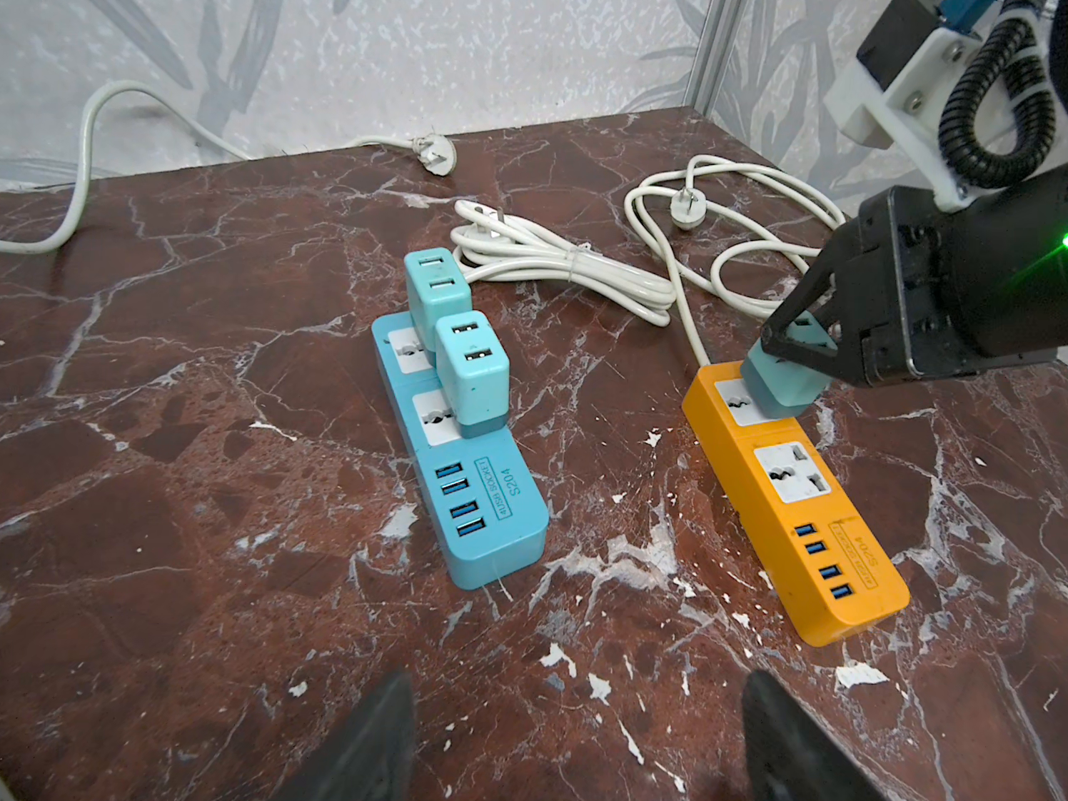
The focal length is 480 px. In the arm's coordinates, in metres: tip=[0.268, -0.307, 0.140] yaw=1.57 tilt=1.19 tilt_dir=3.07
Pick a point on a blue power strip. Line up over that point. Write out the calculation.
Blue power strip: at (466, 473)
Where the gripper would land: (521, 784)
Offset right in the picture: about -0.038 m
Offset up in the picture: about 0.115 m
Picture right, in the arm's axes = (cos(yaw), sin(yaw)) = (cos(1.57), sin(1.57)) = (0.001, 1.000)
Picture up, in the arm's axes = (-sin(yaw), cos(yaw)) = (-1.000, 0.001)
Move = offset right * picture right + offset up * picture up = -0.038 * (0.001, 1.000) + 0.115 * (-1.000, 0.001) = (-0.115, -0.038) m
New position = tip + move = (0.268, -0.307) + (-0.115, -0.038) = (0.153, -0.345) m
Distance to move = sqrt((-0.115)^2 + (-0.038)^2) = 0.121 m
Lined up before moving (within 0.02 m)? 0.121 >= 0.02, so no
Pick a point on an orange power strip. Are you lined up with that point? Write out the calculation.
Orange power strip: at (791, 481)
Where the gripper would land: (521, 784)
Offset right in the picture: about 0.138 m
Offset up in the picture: about 0.128 m
Picture right, in the arm's axes = (cos(yaw), sin(yaw)) = (cos(1.57), sin(1.57)) = (0.001, 1.000)
Picture up, in the arm's axes = (-sin(yaw), cos(yaw)) = (-1.000, 0.001)
Move = offset right * picture right + offset up * picture up = 0.138 * (0.001, 1.000) + 0.128 * (-1.000, 0.001) = (-0.128, 0.138) m
New position = tip + move = (0.268, -0.307) + (-0.128, 0.138) = (0.140, -0.169) m
Distance to move = sqrt((-0.128)^2 + 0.138^2) = 0.188 m
Lined up (within 0.02 m)? 0.188 >= 0.02, so no
